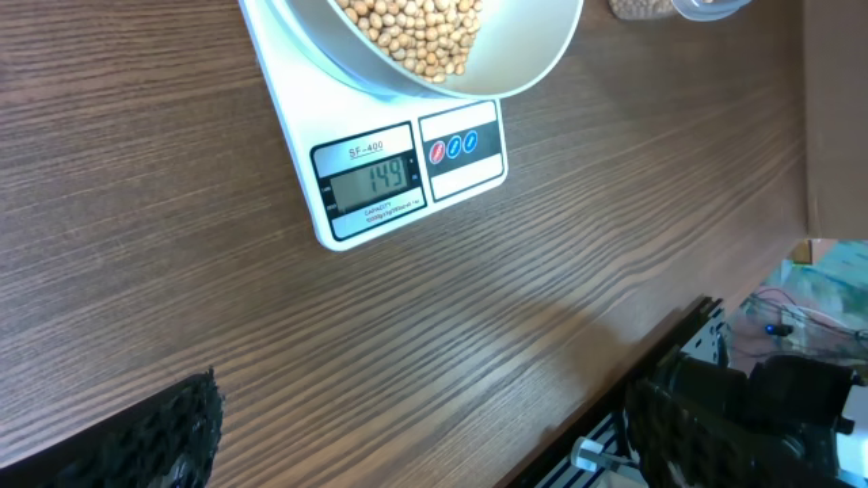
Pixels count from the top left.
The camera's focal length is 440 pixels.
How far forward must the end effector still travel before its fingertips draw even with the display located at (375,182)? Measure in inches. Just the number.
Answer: 7.0
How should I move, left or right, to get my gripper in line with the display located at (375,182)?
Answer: left
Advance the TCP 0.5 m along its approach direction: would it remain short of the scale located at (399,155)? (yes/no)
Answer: no
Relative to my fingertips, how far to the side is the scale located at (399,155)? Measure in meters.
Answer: left by 0.021
